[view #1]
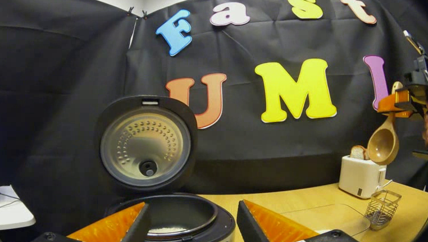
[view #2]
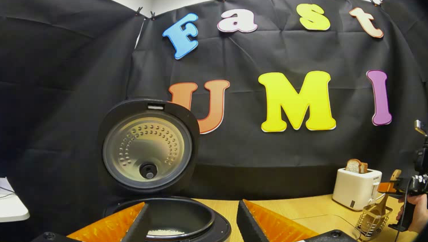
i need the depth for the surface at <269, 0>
approximately 79.9 cm

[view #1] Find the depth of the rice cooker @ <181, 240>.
approximately 18.1 cm

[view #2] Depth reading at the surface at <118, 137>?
approximately 30.7 cm

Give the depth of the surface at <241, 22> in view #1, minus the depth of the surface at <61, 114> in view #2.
16.9 cm

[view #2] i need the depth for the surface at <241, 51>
approximately 82.4 cm

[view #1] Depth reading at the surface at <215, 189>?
approximately 76.0 cm

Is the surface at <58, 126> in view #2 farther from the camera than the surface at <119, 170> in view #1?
yes

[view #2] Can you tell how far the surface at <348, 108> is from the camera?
approximately 62.2 cm

